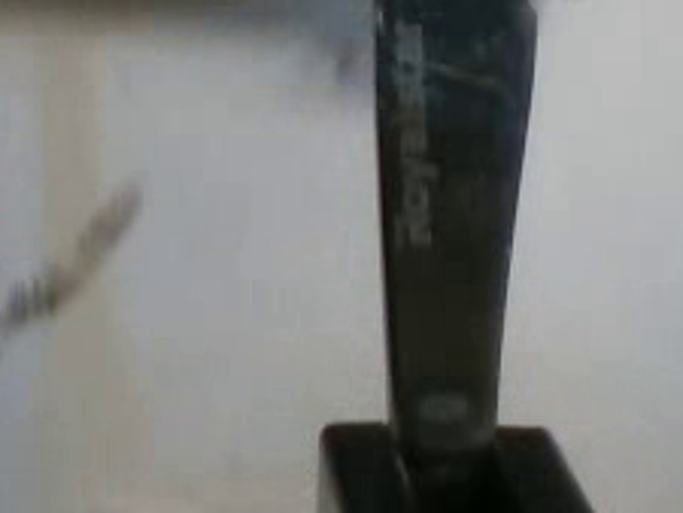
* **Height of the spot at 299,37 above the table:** 0.0 cm
